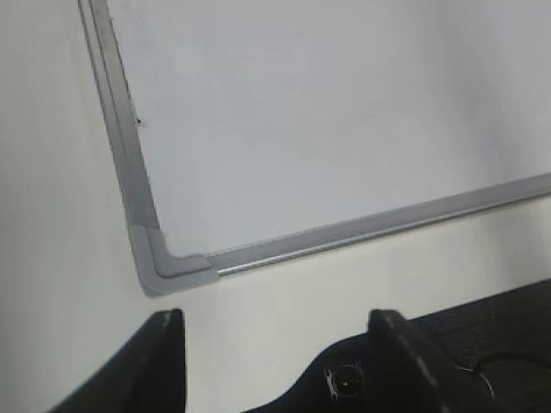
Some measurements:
Query: Distance from camera: which is greater, the point at (277, 368) or the point at (152, 322)?
Result: the point at (277, 368)
Query: distance the point at (330, 197) and the point at (277, 368)
I need it in centimetres. Roughly is fine.
Result: roughly 12 cm
Query: Give me the range from the camera to the point at (330, 197). I need it in centimetres. Roughly is fine.
Result: roughly 39 cm
Query: Estimate, in the real 3D scene, the distance from the point at (504, 35) to the point at (152, 322). I need it in centimetres. Roughly is fine.
Result: roughly 42 cm
Query: Compute the norm of the vector from the point at (350, 62) to the point at (25, 23). I need it in centimetres. Roughly is fine.
Result: roughly 22 cm
Query: Which of the point at (25, 23) and the point at (504, 35) is at the front, depth-wise?
Result: the point at (25, 23)
